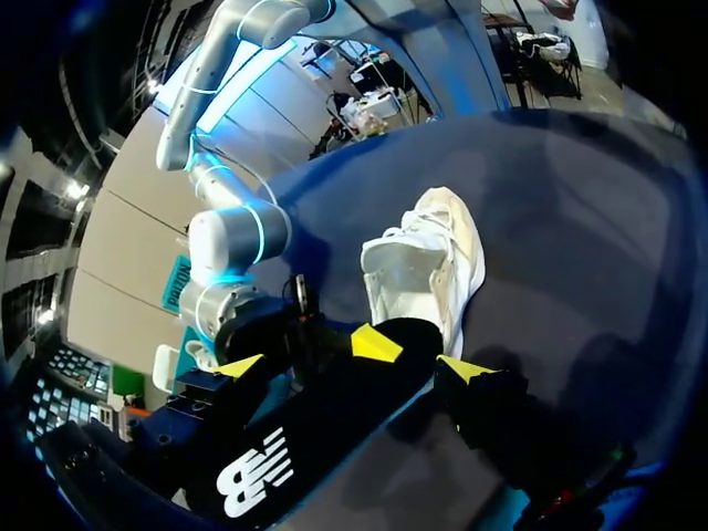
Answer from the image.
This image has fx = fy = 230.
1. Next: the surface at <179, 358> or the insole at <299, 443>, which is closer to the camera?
Pretty sure it's the insole at <299, 443>.
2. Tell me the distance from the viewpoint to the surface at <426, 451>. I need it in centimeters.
22.5 cm from the camera.
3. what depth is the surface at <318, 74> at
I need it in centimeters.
Close to 216.4 cm.
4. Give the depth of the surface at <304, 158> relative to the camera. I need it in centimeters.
Estimated at 243.6 cm.
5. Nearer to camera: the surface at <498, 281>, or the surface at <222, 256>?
It's the surface at <498, 281>.
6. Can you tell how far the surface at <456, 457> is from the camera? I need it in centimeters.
The camera is 19.9 cm from the surface at <456, 457>.
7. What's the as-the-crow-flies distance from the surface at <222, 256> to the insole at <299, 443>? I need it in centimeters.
About 28.9 cm, straight-line.
